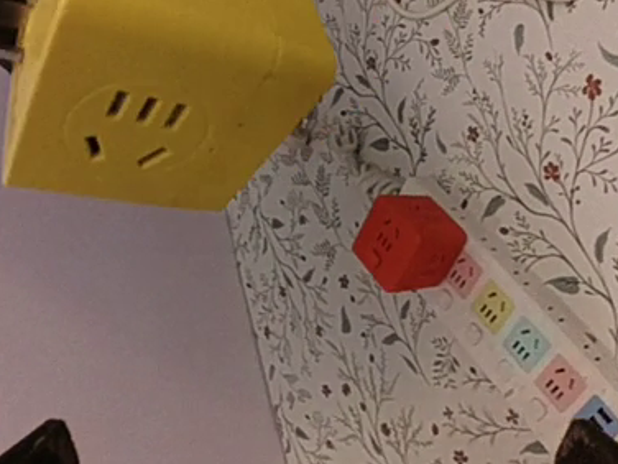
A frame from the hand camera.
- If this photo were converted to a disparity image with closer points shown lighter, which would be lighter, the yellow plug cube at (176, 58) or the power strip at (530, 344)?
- the yellow plug cube
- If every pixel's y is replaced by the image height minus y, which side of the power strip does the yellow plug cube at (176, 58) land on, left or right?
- left
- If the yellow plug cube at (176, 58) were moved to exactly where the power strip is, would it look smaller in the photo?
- yes
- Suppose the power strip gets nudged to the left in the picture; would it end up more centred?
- yes
